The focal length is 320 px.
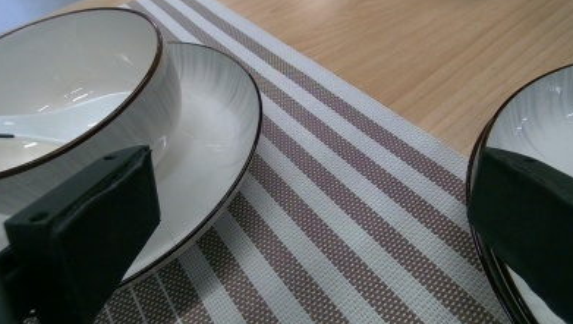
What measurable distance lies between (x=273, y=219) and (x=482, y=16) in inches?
9.06

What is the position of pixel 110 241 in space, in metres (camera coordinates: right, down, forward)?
(-0.039, 0.018, 0.072)

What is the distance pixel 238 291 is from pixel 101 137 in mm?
87

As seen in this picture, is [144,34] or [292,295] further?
[144,34]

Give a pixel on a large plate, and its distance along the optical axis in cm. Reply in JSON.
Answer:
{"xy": [560, 118], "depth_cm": 14.9}

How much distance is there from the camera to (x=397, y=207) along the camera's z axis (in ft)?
0.519

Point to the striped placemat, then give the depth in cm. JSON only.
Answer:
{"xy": [334, 227], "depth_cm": 15.7}

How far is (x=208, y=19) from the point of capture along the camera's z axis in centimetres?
30.3

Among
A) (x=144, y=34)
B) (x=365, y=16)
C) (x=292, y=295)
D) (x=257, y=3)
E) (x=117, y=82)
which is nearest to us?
(x=292, y=295)

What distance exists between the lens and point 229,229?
0.541 ft

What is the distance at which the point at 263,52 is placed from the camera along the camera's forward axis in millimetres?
257

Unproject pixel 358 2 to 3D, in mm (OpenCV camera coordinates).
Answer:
(65, -145, 284)

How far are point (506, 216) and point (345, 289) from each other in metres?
0.079

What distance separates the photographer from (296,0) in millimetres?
302

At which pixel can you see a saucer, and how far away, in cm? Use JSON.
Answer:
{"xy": [210, 118], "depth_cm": 20.7}

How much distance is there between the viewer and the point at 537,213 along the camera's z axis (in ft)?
0.228

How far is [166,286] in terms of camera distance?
0.497 feet

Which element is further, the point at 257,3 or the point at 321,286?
the point at 257,3

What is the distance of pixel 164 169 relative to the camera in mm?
196

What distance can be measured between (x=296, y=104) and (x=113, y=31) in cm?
11.4
